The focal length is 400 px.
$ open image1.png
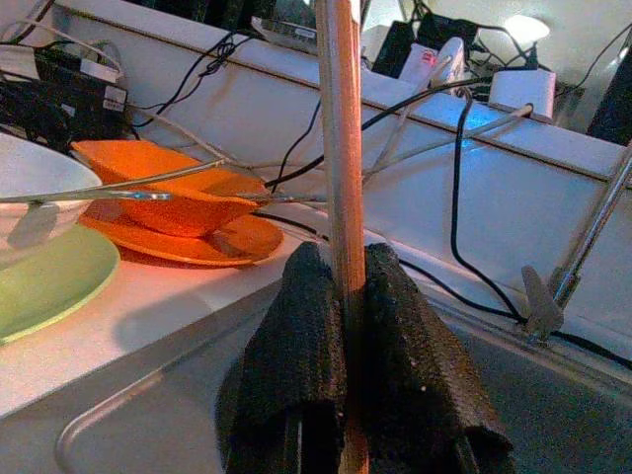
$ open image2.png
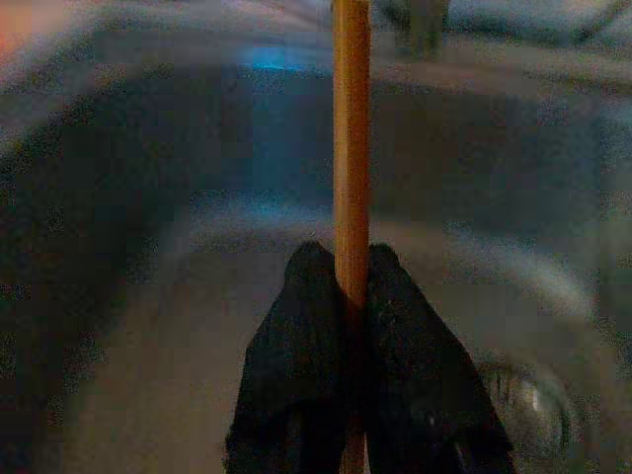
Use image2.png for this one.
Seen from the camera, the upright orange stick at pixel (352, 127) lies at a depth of 7.8 centimeters.
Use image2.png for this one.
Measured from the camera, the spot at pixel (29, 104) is 22.4 centimeters away.
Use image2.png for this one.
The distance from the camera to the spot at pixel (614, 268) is 31.0 centimeters.
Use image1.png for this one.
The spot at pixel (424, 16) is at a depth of 52.9 centimeters.
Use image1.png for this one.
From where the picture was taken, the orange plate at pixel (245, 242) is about 41.1 centimeters away.
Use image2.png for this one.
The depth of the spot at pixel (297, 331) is 6.4 centimeters.
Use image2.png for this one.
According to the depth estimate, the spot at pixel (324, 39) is 31.4 centimeters from the camera.
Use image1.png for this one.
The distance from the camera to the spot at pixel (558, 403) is 39.6 centimeters.
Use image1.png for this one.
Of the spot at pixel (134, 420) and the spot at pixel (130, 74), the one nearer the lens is the spot at pixel (134, 420).
